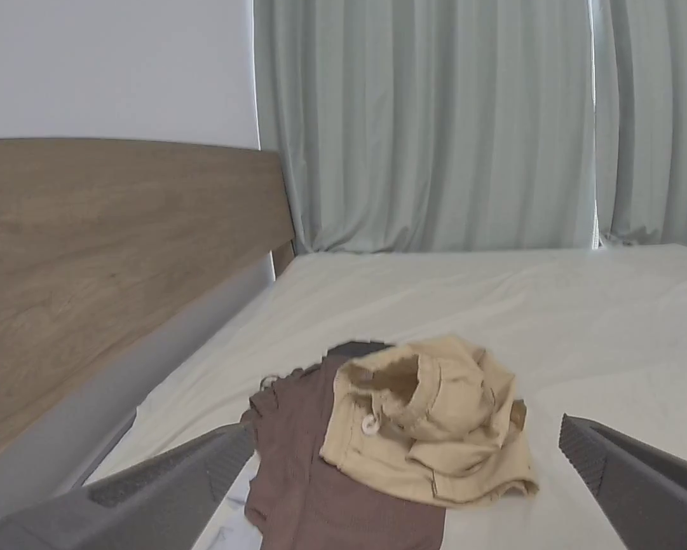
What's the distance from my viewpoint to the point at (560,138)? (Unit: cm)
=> 117.8 cm
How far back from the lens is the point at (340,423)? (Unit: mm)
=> 406 mm
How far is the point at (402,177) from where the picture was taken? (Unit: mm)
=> 1359 mm
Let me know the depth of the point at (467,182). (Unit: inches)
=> 52.6 in
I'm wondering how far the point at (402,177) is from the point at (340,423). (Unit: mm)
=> 1159 mm
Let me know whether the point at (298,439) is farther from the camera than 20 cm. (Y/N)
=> Y
